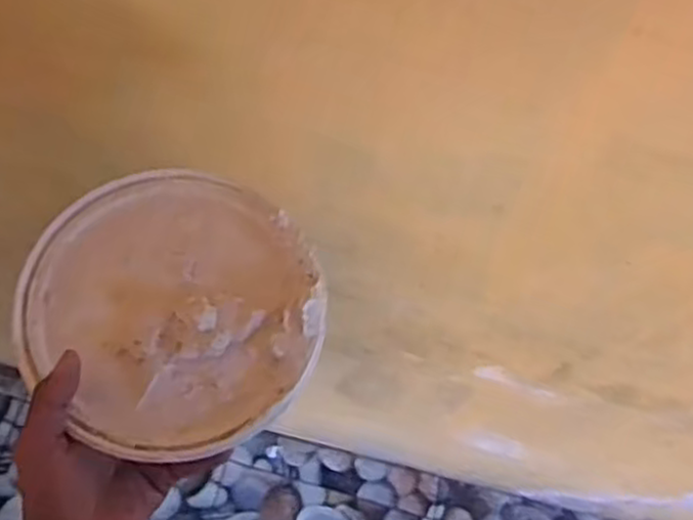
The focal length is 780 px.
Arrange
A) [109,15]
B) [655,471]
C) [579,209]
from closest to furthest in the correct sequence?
1. [109,15]
2. [579,209]
3. [655,471]

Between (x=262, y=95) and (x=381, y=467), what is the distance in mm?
1150

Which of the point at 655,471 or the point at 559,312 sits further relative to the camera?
the point at 655,471

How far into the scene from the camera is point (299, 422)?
149.0cm

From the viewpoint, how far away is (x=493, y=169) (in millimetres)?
540

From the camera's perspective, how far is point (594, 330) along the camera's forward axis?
0.769 m

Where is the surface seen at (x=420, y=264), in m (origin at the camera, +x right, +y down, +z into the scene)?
(0.067, 0.004, 0.727)

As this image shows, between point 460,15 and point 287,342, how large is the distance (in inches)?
8.02

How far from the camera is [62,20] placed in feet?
1.539

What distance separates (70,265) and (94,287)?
2.1 centimetres

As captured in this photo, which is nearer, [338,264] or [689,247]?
[689,247]

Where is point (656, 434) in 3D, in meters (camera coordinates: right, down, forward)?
(0.389, 0.220, 1.005)

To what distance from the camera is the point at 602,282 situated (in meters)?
0.684

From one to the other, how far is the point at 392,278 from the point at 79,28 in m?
0.389

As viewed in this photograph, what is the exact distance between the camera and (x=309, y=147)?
558 millimetres

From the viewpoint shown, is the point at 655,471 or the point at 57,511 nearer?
the point at 57,511

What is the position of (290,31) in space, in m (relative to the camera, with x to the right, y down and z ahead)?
(-0.032, -0.129, 0.444)

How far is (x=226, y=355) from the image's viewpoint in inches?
17.93

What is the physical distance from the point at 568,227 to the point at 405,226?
12.8 centimetres

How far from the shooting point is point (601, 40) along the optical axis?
417mm

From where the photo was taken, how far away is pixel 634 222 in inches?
23.18

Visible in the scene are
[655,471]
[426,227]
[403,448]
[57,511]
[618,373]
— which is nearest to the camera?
[57,511]

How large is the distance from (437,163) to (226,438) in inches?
9.48
